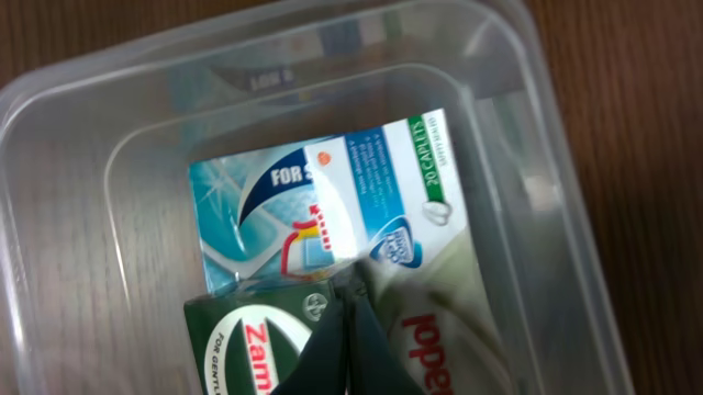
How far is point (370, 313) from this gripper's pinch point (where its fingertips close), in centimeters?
1.6

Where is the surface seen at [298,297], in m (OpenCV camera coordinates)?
(-0.015, 0.031, 0.108)

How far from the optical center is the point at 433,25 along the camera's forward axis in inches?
6.97

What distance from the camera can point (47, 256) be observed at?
18.5cm

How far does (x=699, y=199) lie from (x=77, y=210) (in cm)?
31.1

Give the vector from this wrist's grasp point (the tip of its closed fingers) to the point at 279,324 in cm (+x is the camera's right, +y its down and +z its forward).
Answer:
(-2.1, 0.5, 1.5)

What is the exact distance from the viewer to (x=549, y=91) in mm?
175

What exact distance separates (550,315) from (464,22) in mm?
151

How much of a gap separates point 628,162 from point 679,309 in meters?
0.075

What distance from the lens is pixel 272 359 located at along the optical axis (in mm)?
110

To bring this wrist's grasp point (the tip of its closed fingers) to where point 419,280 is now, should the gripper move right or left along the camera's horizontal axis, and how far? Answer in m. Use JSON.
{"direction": "right", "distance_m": 0.024}

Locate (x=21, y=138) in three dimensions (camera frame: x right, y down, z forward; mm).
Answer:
(-174, -31, 188)

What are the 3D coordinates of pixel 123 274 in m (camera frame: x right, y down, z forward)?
(-0.116, 0.041, 0.182)

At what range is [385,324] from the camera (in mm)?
118

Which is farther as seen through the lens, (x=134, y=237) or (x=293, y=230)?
(x=134, y=237)

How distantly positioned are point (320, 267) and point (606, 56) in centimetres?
17.2

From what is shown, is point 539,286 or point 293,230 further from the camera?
point 539,286

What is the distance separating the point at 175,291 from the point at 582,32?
241 mm

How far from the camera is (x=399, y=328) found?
0.118m

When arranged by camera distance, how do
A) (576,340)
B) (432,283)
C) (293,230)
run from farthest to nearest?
1. (576,340)
2. (293,230)
3. (432,283)

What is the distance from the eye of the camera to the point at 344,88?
0.179 meters

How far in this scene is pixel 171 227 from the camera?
18.0 cm

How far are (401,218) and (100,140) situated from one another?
0.165m

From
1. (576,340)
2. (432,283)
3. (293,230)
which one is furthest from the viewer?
(576,340)

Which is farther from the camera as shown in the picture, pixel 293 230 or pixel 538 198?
pixel 538 198

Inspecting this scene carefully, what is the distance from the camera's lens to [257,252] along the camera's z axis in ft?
0.495

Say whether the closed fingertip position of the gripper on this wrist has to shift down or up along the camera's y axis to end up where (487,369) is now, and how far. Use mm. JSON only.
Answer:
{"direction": "down", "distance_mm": 22}
